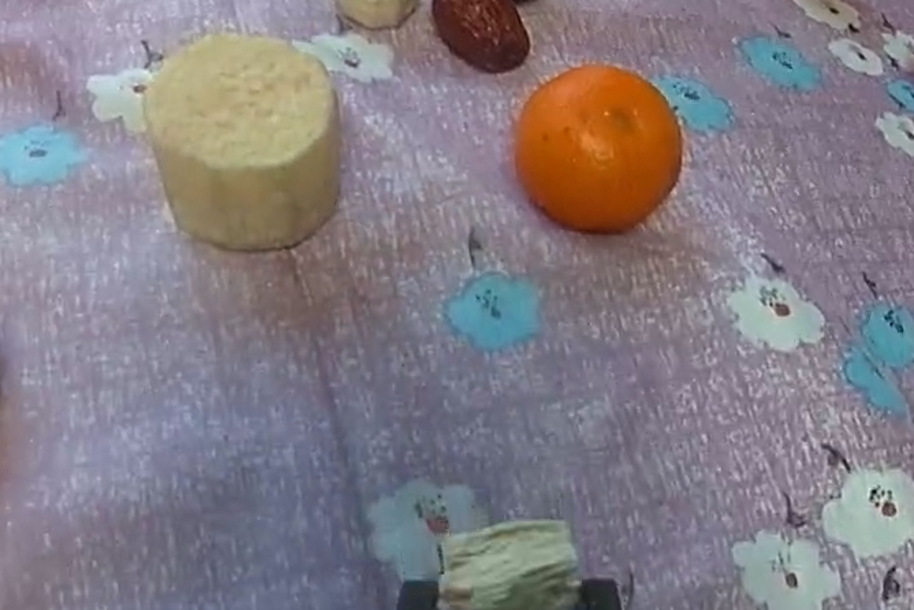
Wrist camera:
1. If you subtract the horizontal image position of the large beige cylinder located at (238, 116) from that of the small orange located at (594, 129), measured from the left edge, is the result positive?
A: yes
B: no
A
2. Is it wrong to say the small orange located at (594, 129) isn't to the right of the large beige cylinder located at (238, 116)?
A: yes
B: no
A
